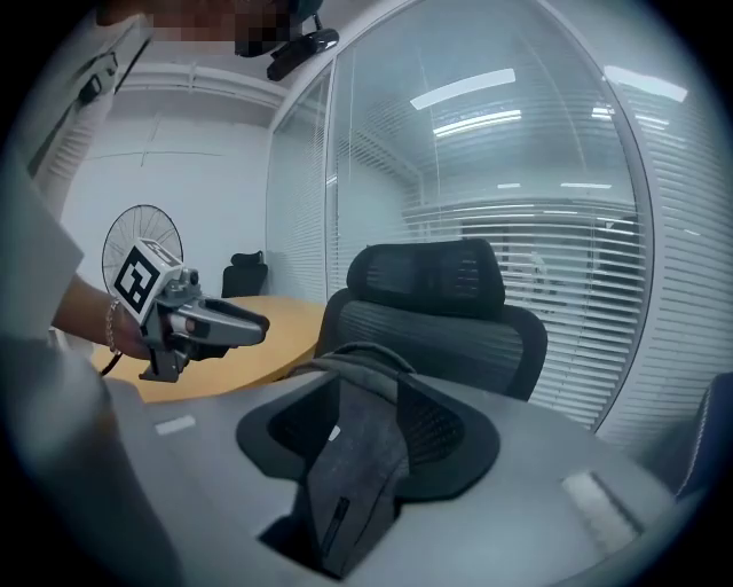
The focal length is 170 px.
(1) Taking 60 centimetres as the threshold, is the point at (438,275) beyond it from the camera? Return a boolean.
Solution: false
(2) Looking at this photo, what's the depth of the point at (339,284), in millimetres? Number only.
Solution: 744
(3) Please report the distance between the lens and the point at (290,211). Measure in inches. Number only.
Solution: 40.2
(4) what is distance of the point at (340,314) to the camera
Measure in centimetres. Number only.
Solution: 49.1
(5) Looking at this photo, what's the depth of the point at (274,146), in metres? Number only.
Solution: 1.264
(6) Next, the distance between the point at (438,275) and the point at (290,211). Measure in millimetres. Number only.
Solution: 1055
